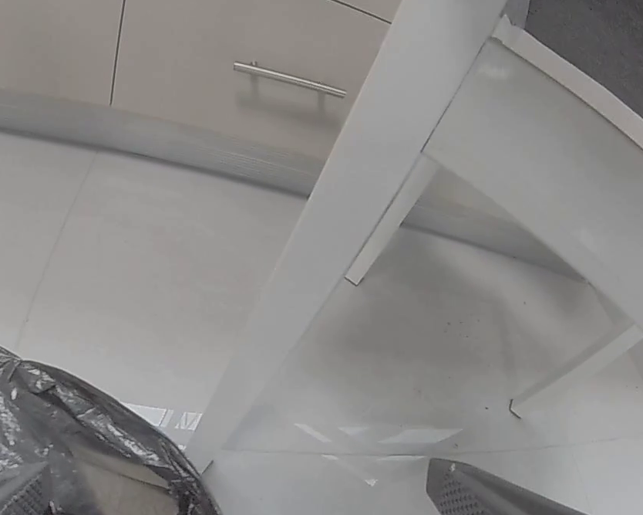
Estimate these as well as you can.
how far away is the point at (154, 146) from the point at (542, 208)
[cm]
62.3
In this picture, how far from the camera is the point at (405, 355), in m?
0.568
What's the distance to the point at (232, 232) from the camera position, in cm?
58.5
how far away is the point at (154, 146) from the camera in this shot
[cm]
61.0
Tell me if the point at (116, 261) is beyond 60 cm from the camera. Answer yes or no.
No.
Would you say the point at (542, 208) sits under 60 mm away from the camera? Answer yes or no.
No.
